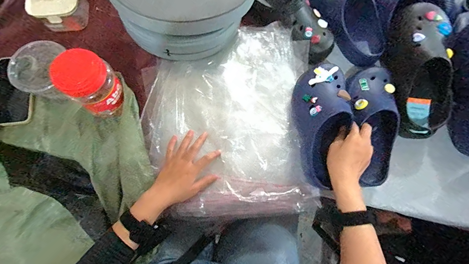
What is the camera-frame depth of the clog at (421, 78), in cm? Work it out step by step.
Edge pixels: (415, 1), (418, 138)
Actual size across the view ≈ 28.2 cm
Size in the image = √((418 − 415)² + (138 − 1)²) = 137 px
Focal length ≈ 230 px
Distance = focal length × actual size / size in the image = 230 × 28.2 / 137 = 47.3 cm
